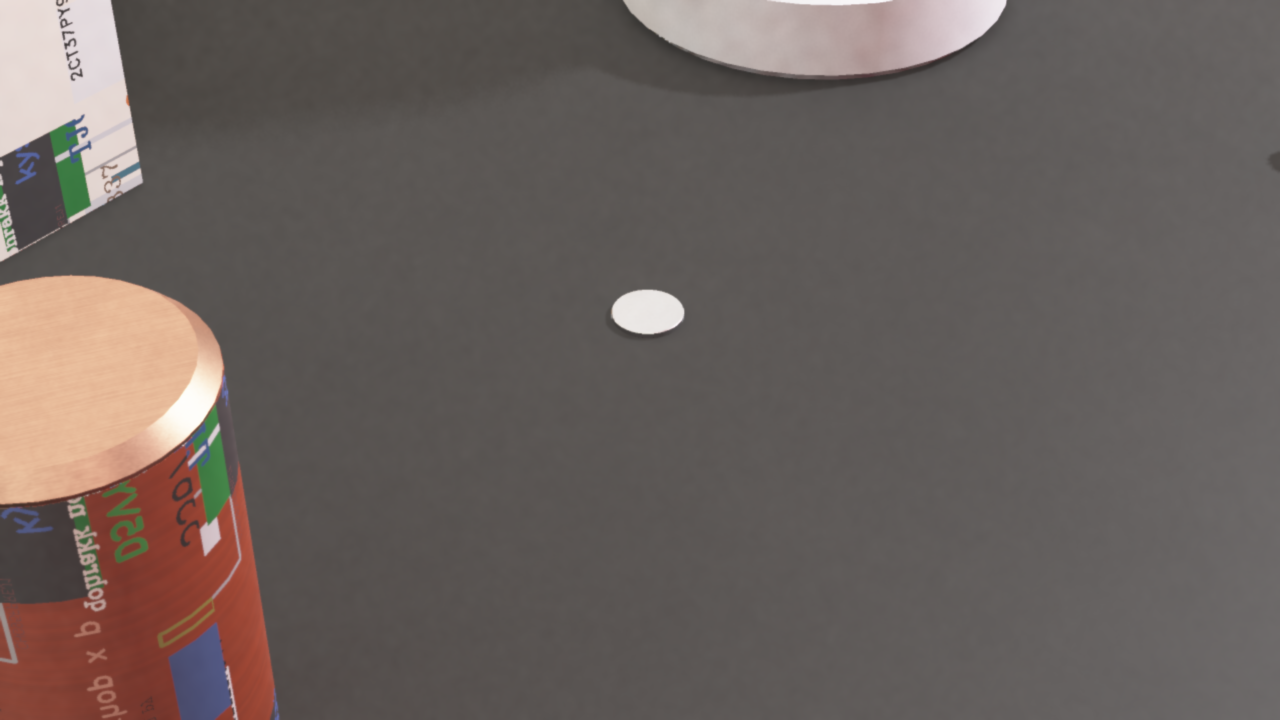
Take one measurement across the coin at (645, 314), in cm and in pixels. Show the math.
Physical size ≈ 2.1 cm
Opposite edges: (612, 314), (683, 314)
Size in the image = 683 - 612 = 71 px
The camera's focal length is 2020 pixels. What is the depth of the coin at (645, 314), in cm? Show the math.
Depth = focal length · physical size / size in the image = 2020 · 2.1 / 71 = 59.7 cm
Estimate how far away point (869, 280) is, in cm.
60.4
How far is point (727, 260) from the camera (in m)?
0.612
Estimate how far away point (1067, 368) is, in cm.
57.1
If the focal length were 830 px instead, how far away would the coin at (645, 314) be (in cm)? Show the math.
Depth = focal length · physical size / size in the image = 830 · 2.1 / 71 = 24.5 cm
